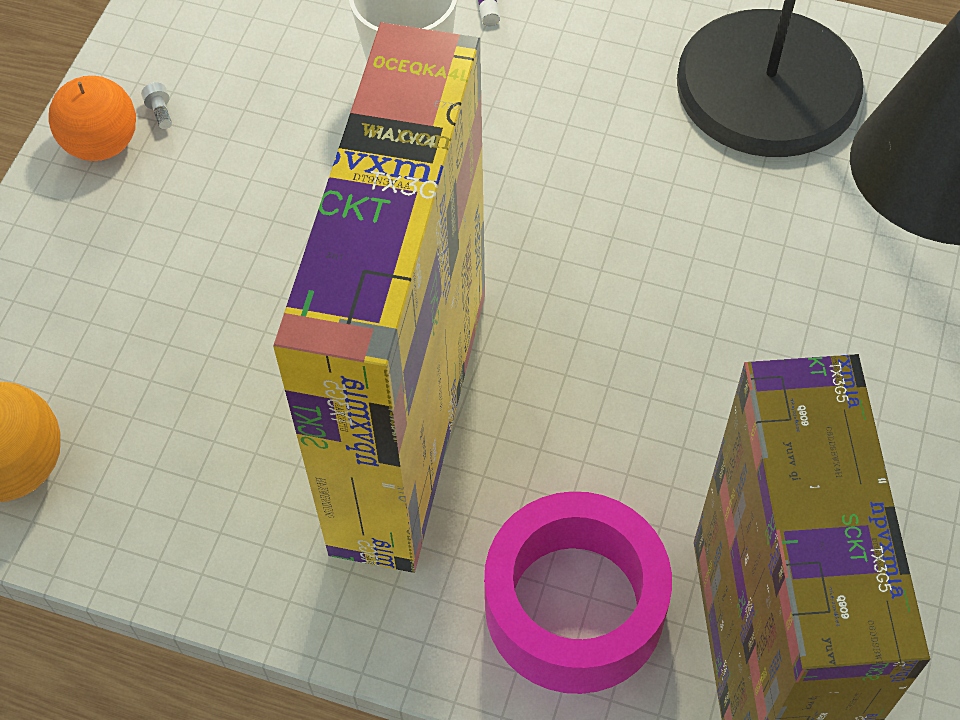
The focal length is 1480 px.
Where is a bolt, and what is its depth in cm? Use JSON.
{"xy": [157, 102], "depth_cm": 108.8}
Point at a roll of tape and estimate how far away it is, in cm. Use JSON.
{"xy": [599, 536], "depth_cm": 89.7}
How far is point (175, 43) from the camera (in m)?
1.14
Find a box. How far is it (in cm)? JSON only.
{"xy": [390, 296], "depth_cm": 71.1}
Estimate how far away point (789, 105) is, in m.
1.07
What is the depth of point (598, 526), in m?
0.89
